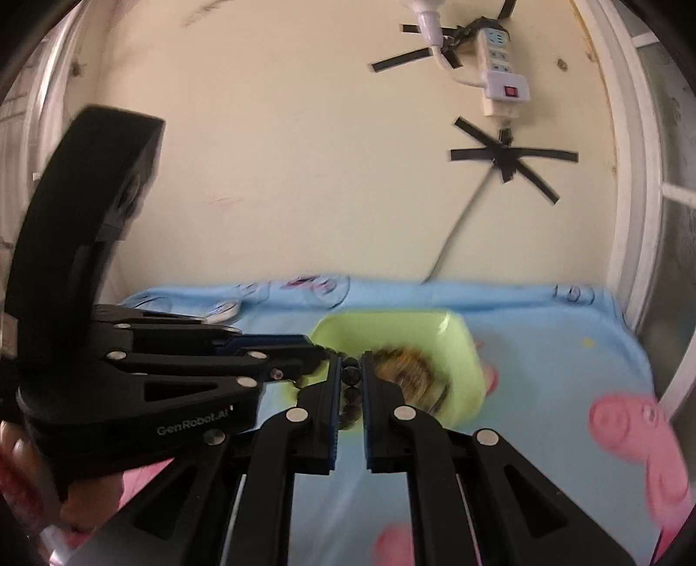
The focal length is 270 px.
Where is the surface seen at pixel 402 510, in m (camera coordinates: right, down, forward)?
(0.039, 0.155, 0.147)

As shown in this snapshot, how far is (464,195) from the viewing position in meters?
0.364

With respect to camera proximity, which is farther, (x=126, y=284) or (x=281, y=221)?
(x=126, y=284)

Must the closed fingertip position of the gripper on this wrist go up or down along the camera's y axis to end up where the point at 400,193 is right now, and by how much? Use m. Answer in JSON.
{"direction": "up", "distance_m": 0.200}

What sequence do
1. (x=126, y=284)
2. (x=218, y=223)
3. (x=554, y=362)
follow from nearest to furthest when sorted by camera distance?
(x=554, y=362) → (x=218, y=223) → (x=126, y=284)

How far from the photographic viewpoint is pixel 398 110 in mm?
334

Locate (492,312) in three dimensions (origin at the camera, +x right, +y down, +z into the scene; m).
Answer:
(0.224, 0.022, 0.376)

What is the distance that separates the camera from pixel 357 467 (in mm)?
189

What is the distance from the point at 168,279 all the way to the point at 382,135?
629mm

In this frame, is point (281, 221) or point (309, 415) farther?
point (281, 221)

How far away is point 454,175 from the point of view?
0.355 metres

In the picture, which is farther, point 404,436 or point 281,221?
point 281,221

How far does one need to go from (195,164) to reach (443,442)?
2.038 ft

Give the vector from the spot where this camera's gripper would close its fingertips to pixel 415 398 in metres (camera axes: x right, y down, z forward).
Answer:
(0.061, 0.059, 0.108)

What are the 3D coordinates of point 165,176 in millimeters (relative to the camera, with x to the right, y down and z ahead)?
(-445, -294, 481)

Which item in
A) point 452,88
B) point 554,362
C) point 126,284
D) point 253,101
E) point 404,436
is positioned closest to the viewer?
point 404,436

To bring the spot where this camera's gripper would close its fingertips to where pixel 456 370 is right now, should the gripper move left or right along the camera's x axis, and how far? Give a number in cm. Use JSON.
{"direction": "right", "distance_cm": 11.2}

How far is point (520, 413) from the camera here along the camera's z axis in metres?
0.202

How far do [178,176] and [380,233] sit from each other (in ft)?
1.574

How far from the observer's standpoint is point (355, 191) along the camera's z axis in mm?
407

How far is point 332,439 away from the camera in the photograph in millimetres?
70

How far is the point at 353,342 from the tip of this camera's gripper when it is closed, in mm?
210

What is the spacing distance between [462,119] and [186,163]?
55.1 centimetres

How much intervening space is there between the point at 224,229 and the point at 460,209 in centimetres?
44.9

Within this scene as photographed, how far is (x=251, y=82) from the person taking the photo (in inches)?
14.02

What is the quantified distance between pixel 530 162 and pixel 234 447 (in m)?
0.475

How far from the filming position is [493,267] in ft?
1.293
